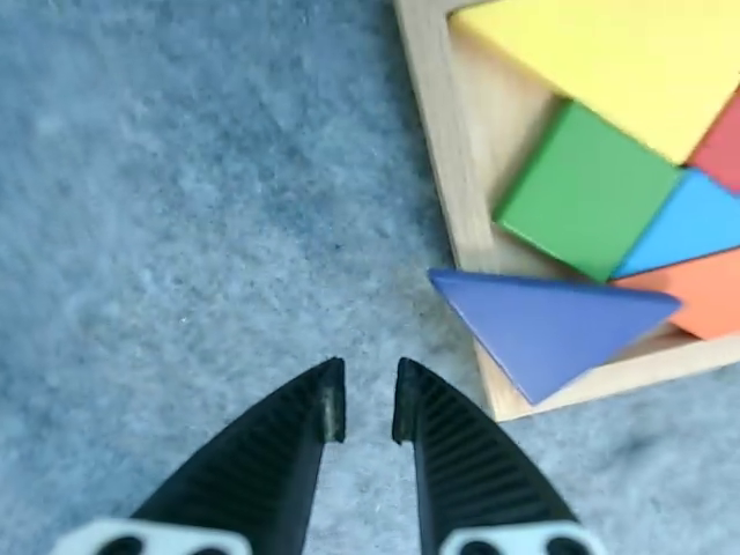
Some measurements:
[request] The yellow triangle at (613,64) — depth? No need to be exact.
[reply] The camera sees the yellow triangle at (613,64) at a depth of 5 inches.
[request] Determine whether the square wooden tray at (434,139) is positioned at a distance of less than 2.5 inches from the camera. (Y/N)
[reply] N
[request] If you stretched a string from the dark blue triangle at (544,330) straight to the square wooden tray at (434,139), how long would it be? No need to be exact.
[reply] Measured point to point, the dark blue triangle at (544,330) and the square wooden tray at (434,139) are 2 inches apart.
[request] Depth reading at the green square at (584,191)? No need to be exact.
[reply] The distance from the camera to the green square at (584,191) comes out to 5 inches.
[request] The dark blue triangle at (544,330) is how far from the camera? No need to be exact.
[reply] The dark blue triangle at (544,330) appears at a camera distance of 5 inches.
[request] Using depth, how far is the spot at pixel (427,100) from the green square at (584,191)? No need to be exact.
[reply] A string stretched from the spot at pixel (427,100) to the green square at (584,191) would measure 2 inches.
